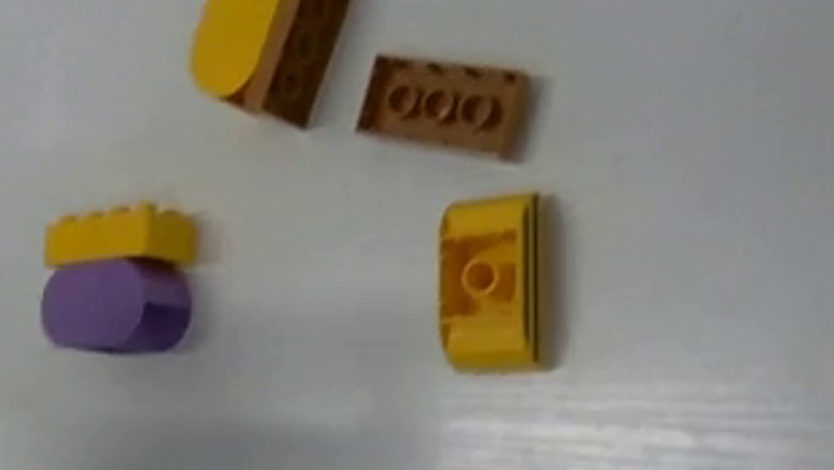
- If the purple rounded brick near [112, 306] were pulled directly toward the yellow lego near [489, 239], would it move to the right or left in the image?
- right
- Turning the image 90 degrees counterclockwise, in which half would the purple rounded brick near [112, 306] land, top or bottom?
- bottom
